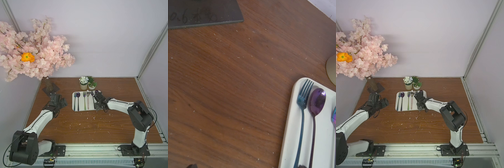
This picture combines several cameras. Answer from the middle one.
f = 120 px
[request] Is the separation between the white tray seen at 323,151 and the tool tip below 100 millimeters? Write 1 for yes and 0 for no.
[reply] 0
